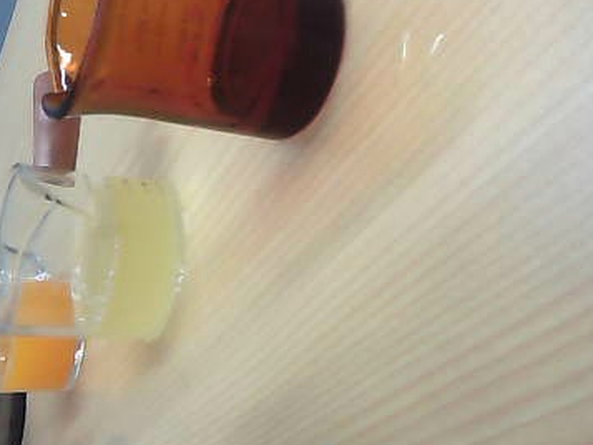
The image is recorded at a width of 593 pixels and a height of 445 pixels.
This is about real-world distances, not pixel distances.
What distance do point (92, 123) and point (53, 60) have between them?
206 millimetres

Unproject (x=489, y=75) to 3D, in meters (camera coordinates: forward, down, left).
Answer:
(0.142, -0.028, -0.037)

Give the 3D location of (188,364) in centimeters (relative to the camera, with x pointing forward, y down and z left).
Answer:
(25.2, 4.7, 3.6)

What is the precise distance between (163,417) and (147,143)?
0.371ft

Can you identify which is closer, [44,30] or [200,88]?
[200,88]

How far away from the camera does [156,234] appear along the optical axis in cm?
26.5

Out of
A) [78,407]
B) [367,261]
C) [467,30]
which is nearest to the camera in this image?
[467,30]

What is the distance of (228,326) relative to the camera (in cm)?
22.9

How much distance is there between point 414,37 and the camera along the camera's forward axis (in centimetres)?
16.3

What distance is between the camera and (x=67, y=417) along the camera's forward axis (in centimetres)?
37.2

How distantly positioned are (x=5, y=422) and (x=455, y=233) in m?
0.375

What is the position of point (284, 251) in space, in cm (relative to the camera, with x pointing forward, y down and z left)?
(20.4, 0.8, 0.3)

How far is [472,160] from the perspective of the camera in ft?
0.472

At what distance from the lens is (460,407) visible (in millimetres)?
141

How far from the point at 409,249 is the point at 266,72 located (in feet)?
0.191

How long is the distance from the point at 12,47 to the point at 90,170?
35.9cm

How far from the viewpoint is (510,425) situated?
0.130 m

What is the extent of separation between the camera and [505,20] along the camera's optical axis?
0.459 ft

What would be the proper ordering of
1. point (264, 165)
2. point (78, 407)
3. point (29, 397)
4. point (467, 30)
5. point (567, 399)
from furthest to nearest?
1. point (29, 397)
2. point (78, 407)
3. point (264, 165)
4. point (467, 30)
5. point (567, 399)

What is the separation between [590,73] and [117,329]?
198mm

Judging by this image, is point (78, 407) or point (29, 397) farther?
point (29, 397)

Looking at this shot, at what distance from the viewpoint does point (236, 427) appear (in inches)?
8.57

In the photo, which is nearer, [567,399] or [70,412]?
[567,399]
